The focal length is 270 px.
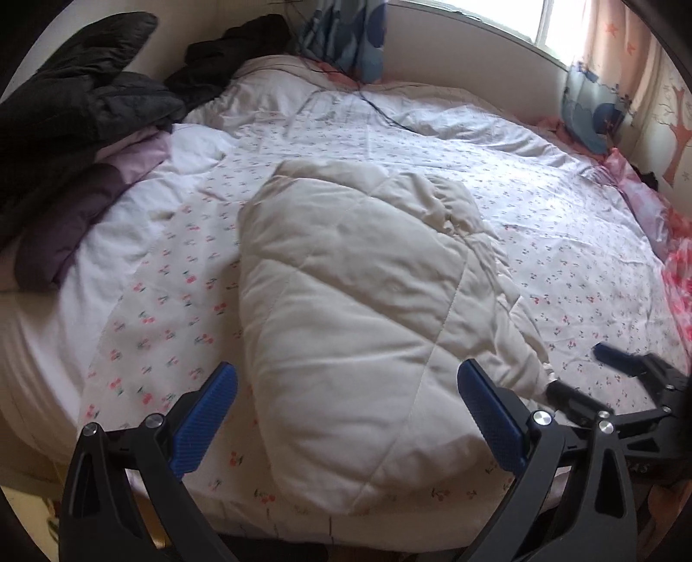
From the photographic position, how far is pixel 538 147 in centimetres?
64.2

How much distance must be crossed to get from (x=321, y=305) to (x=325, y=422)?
67mm

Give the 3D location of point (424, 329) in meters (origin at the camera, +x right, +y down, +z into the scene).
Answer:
(0.046, 0.025, 0.154)

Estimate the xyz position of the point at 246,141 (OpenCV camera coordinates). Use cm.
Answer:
(-23.4, -33.8, 51.4)

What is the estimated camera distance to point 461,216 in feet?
0.705

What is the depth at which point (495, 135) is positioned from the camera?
63.7 centimetres

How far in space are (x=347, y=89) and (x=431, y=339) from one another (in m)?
0.871

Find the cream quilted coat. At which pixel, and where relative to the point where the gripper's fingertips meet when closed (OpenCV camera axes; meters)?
(358,320), offset (0.007, -0.016, 0.021)

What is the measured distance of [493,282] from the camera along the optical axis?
0.196 metres

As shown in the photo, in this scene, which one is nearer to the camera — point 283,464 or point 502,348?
point 283,464

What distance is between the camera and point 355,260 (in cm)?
17.1

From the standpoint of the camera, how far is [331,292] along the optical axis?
0.528 feet

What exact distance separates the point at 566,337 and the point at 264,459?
42.1 centimetres

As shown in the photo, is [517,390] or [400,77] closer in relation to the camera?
[517,390]

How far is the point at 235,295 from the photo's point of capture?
0.287 meters

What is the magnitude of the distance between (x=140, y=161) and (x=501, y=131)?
37.18 inches

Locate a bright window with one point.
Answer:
[549,21]

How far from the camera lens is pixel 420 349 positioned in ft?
0.482

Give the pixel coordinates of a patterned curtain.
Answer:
(613,52)

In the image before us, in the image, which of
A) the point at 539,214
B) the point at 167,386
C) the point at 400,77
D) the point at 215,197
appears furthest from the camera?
the point at 400,77

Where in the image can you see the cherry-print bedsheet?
[562,241]
